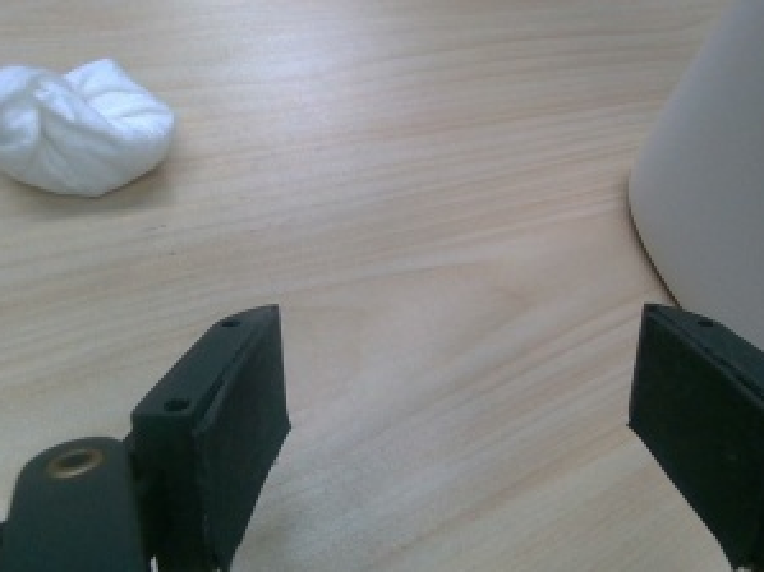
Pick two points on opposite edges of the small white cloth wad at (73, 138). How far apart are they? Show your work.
Real size ≈ 3.2 cm
Edge pixels: (69, 75), (78, 195)
Apparent size = √((78 - 69)² + (195 - 75)²) = 120 px
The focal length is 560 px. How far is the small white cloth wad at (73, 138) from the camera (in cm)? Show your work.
Distance = focal length × real size / apparent size = 560 × 3.2 / 120 = 14.9 cm
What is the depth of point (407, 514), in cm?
13.4
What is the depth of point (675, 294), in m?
0.19
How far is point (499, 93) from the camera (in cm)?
23.8
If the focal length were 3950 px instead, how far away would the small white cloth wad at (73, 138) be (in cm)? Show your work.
Distance = focal length × real size / apparent size = 3950 × 3.2 / 120 = 105.3 cm
